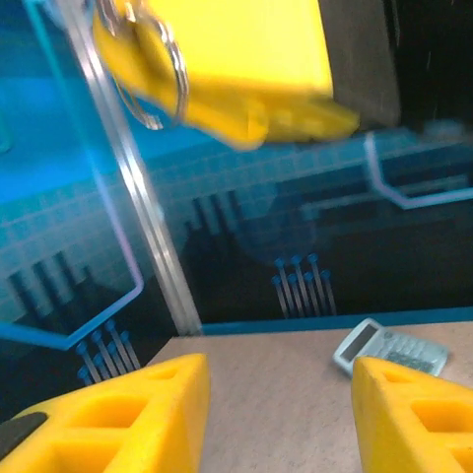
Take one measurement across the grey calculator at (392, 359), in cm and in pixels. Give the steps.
Actual size ≈ 14.9 cm
Edge pixels: (342, 341), (438, 376)
Size in pixels = √((438 − 342)² + (376 − 341)²) = 102 px
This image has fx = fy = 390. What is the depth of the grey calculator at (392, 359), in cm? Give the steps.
Depth = focal length × actual size / size in pixels = 390 × 14.9 / 102 = 57.0 cm
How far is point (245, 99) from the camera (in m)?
0.084
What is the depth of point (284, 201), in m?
0.756
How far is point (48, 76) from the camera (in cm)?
69.2
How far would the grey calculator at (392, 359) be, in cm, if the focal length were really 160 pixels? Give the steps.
Depth = focal length × actual size / size in pixels = 160 × 14.9 / 102 = 23.4 cm
